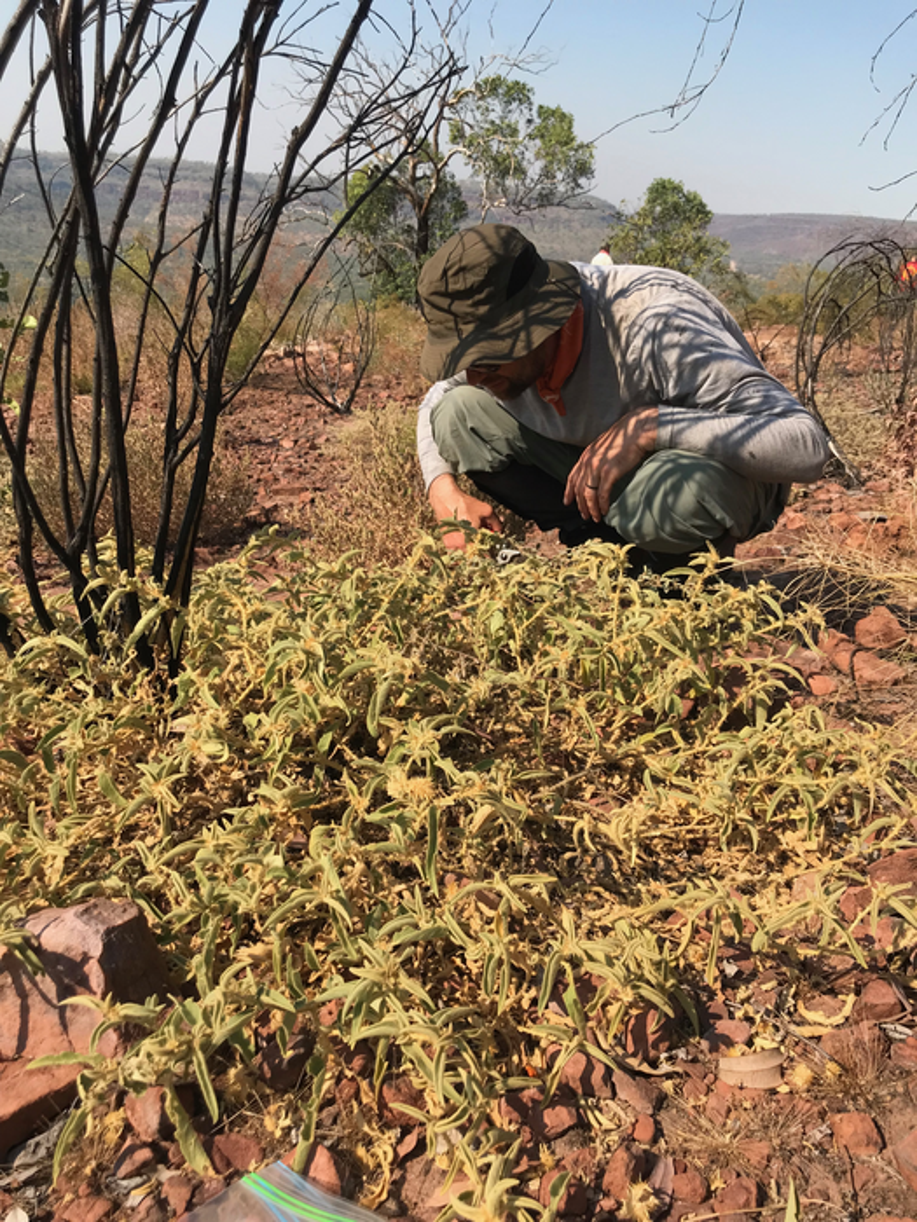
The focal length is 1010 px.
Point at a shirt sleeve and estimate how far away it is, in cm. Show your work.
Pixel: (725, 398)
Edges: (643, 323), (816, 479)
Span in the image = √((816 - 643)² + (479 - 323)²) = 233 px
Actual span ≈ 33.9 cm
Depth = focal length × actual span / span in the image = 1010 × 33.9 / 233 = 146.9 cm
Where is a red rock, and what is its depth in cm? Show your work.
Pixel: (98, 962)
Edges: (84, 905), (119, 1051)
Span in the image = √((119 - 84)² + (1051 - 905)²) = 150 px
Actual span ≈ 13.5 cm
Depth = focal length × actual span / span in the image = 1010 × 13.5 / 150 = 90.9 cm
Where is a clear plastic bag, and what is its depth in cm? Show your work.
Pixel: (278, 1201)
Edges: (189, 1214), (378, 1215)
Span in the image = √((378 - 189)² + (1215 - 1214)²) = 189 px
Actual span ≈ 15.5 cm
Depth = focal length × actual span / span in the image = 1010 × 15.5 / 189 = 82.8 cm
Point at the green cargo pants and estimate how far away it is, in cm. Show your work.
Pixel: (638, 498)
Edges: (435, 435), (771, 526)
Span in the image = √((771 - 435)² + (526 - 435)²) = 348 px
Actual span ≈ 54.0 cm
Depth = focal length × actual span / span in the image = 1010 × 54.0 / 348 = 156.7 cm
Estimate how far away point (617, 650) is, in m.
1.155
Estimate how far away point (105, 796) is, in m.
1.067
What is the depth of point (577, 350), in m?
1.572
